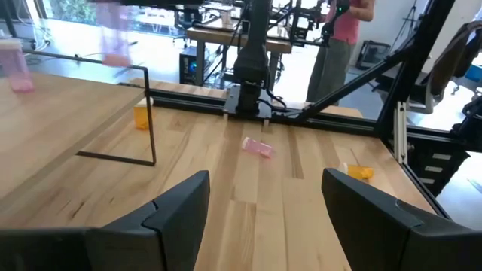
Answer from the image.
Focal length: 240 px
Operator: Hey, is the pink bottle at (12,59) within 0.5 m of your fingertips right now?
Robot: yes
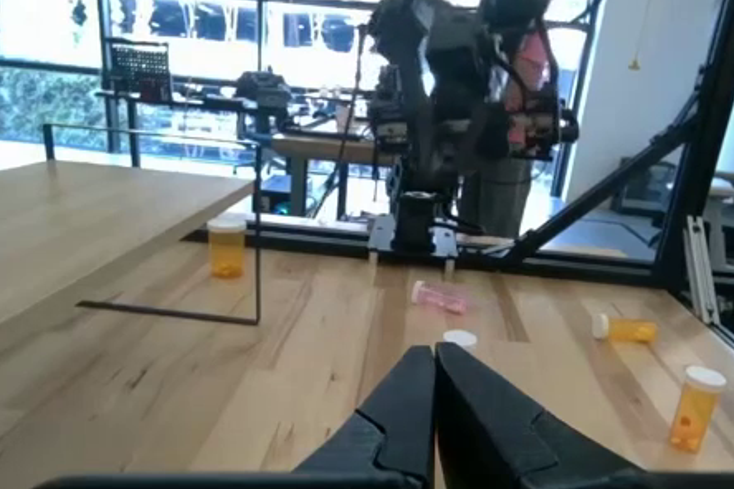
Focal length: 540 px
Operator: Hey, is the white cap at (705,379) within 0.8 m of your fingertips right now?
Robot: yes
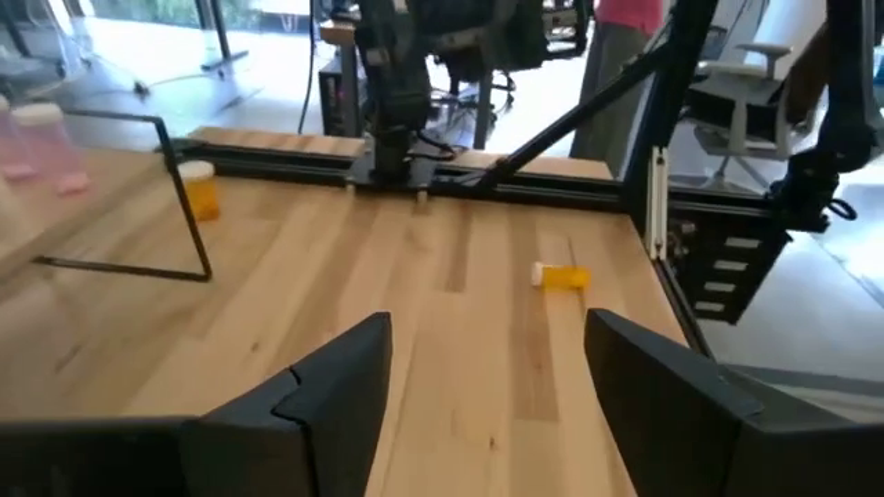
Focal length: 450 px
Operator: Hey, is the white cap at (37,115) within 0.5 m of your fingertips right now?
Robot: yes
